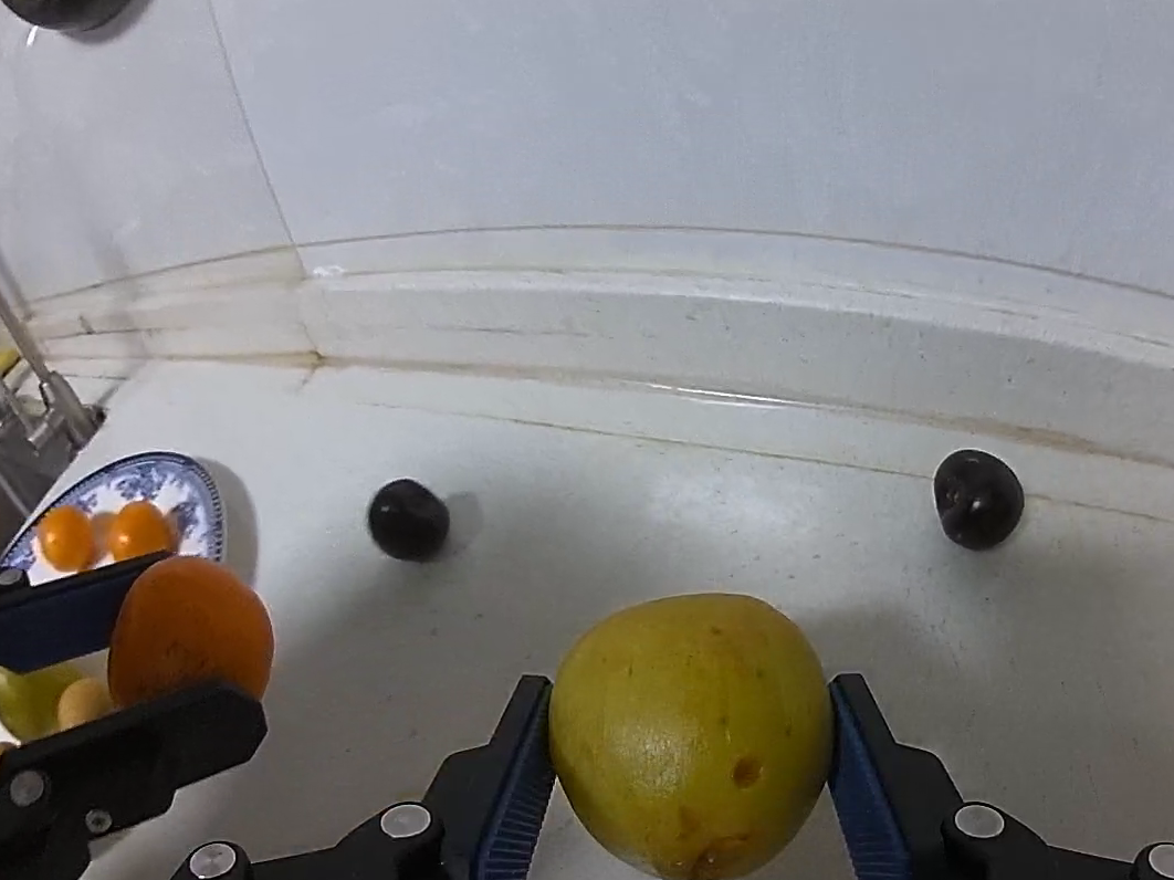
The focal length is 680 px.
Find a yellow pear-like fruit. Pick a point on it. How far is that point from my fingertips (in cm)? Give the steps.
Where the fingertips would meet: pixel (695, 694), depth ~ 12.9 cm
Yellow pear-like fruit: pixel (692, 732), depth ~ 9.2 cm
Forward = object depth - fingertip depth = 9.2 - 12.9 = -3.7 cm
Right of the fingertips ~ -0.1 cm
Down from the fingertips ~ -0.5 cm
Straight-line distance = sqrt(forward**2 + right**2 + down**2) = sqrt((-3.7)**2 + (-0.1)**2 + (-0.5)**2) = 3.7 cm
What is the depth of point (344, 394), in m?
0.297
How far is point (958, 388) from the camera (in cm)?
22.6
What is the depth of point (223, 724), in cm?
9.3
